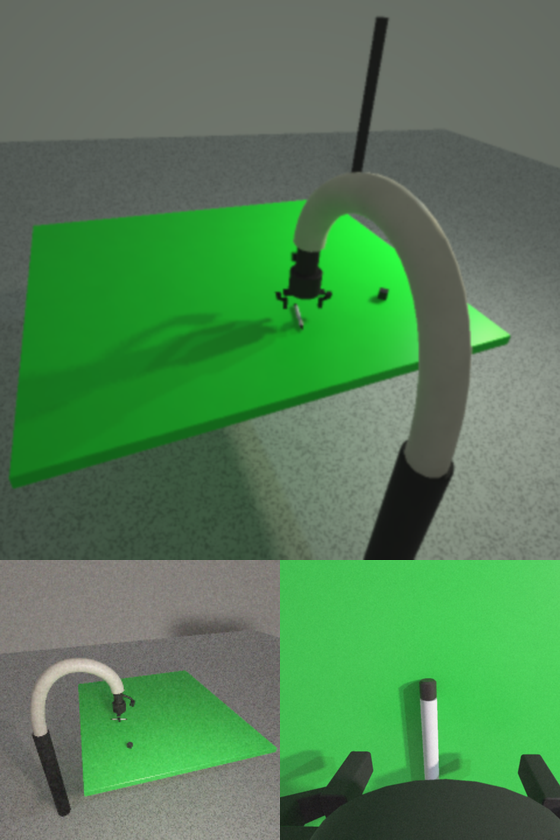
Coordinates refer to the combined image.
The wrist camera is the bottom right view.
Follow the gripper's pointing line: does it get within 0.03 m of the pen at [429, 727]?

yep

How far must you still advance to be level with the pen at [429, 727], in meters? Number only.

0.014

